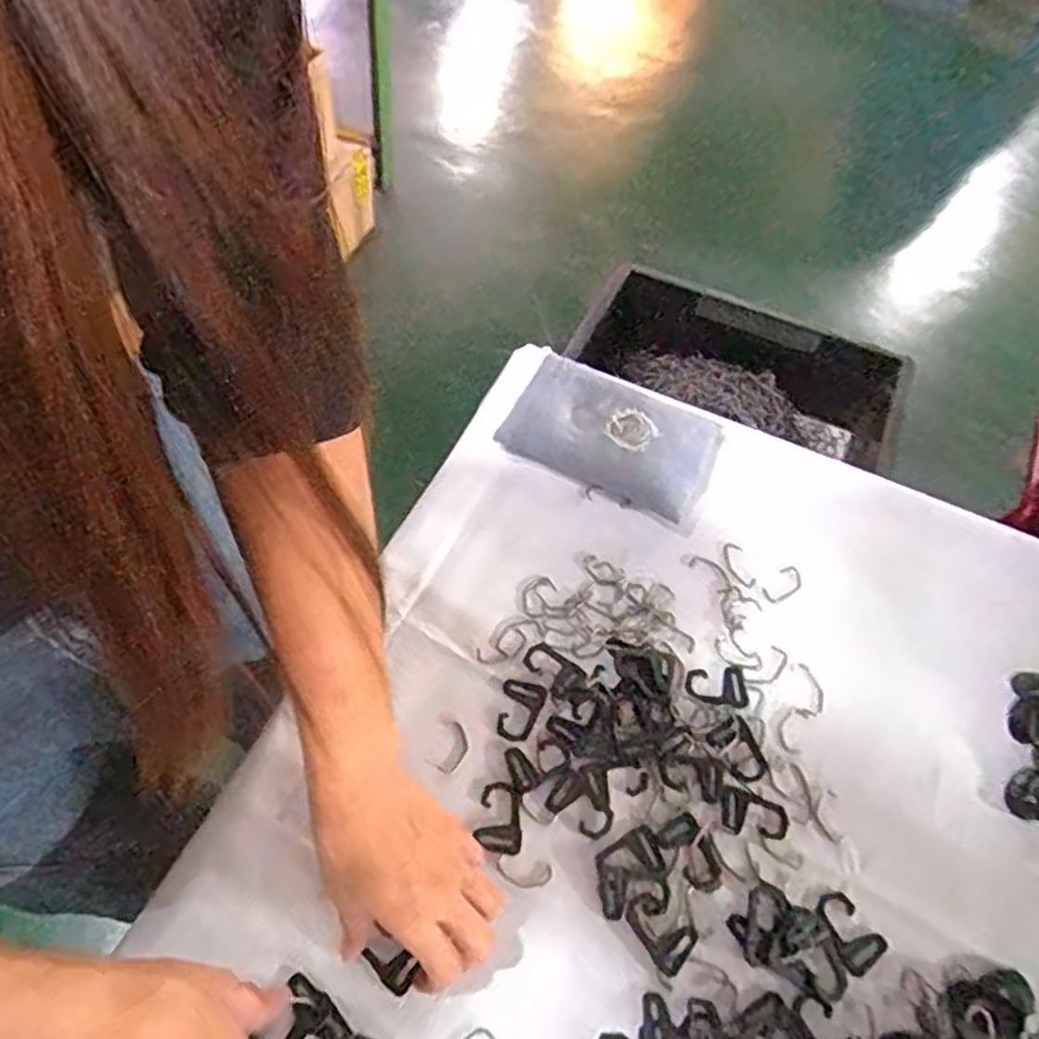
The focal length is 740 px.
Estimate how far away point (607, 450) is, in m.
0.601
